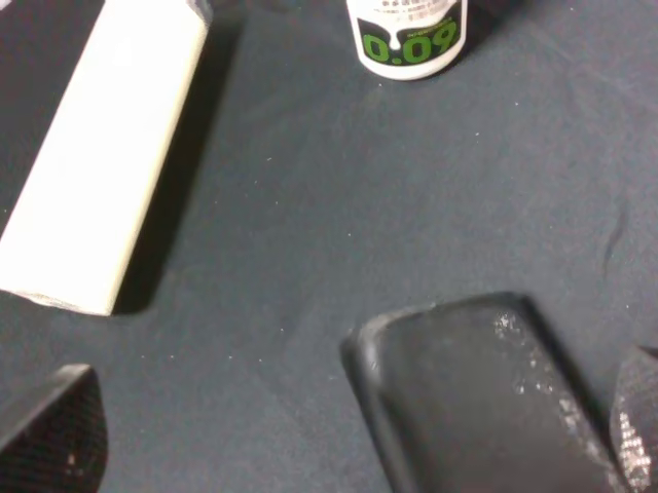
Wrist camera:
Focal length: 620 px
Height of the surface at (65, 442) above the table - 0.163 m
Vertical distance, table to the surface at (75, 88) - 0.041 m
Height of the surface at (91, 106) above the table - 0.041 m
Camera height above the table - 0.256 m
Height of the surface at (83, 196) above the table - 0.040 m
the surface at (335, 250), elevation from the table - 0.000 m
